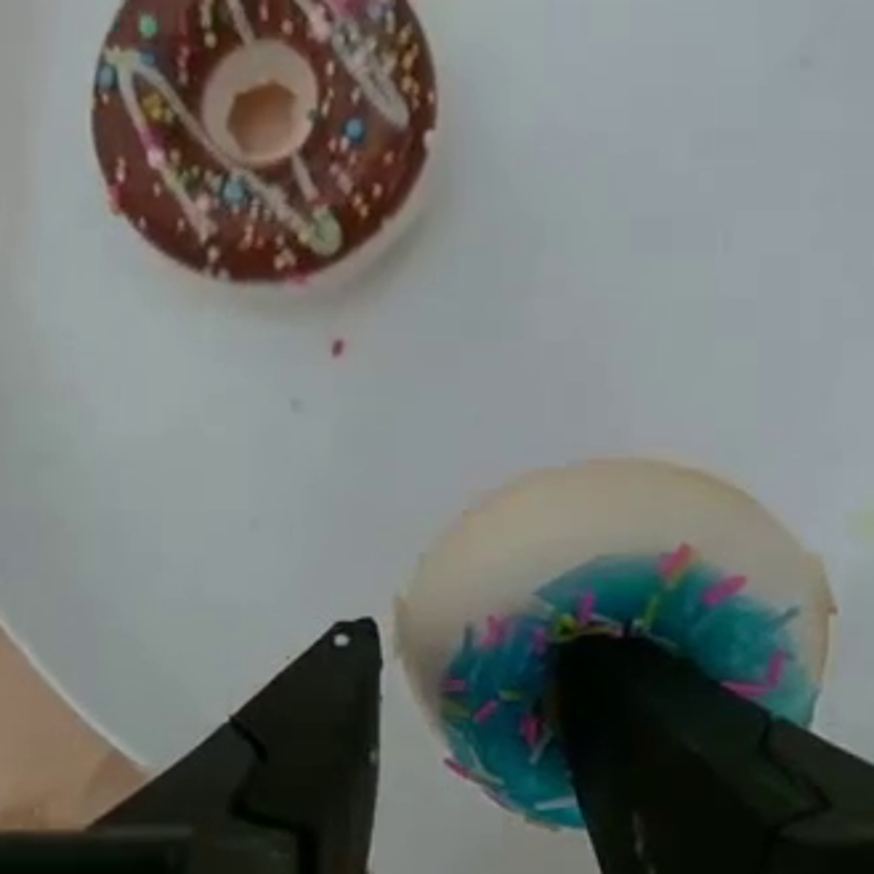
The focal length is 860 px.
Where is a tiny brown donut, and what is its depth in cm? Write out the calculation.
Pixel: (282, 211)
Endpoints: (94, 142), (429, 142)
Size in pixels = 429 − 94 = 335 px
Real size ≈ 4.4 cm
Distance = focal length × real size / size in pixels = 860 × 4.4 / 335 = 11.3 cm
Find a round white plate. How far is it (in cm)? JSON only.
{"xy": [808, 256], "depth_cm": 13.0}
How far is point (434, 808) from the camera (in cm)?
13.8
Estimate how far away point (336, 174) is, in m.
0.112
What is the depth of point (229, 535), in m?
0.135
